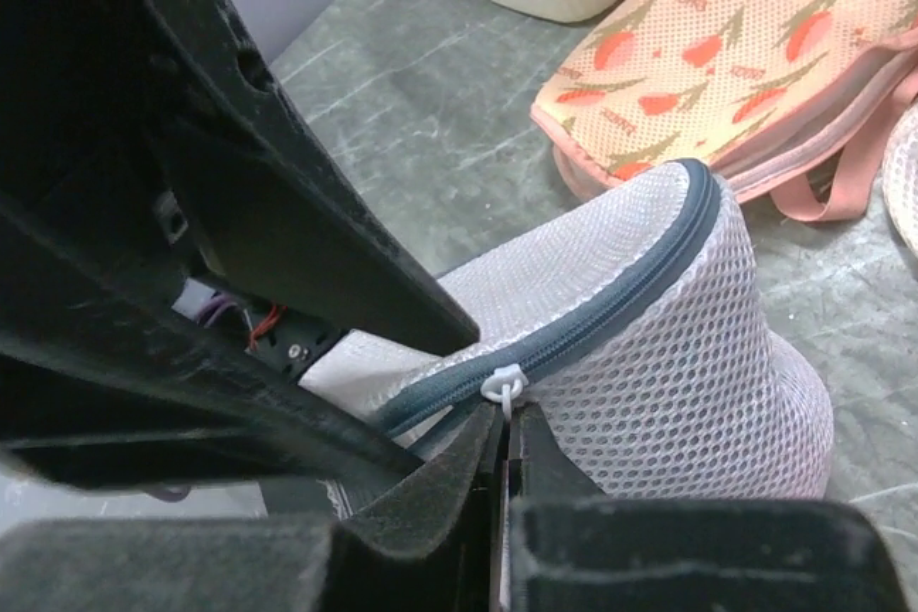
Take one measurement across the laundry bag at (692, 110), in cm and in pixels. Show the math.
True size ≈ 19.3 cm
Endpoints: (533, 110), (901, 110)
Apparent size = 901 − 533 = 368 px
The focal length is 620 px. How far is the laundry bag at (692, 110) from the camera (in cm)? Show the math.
Distance = focal length × true size ÷ apparent size = 620 × 19.3 ÷ 368 = 32.5 cm
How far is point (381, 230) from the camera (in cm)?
14.0
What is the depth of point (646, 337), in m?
0.147
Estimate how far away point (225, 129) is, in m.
0.119
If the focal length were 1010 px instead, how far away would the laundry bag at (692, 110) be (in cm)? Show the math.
Distance = focal length × true size ÷ apparent size = 1010 × 19.3 ÷ 368 = 53.0 cm
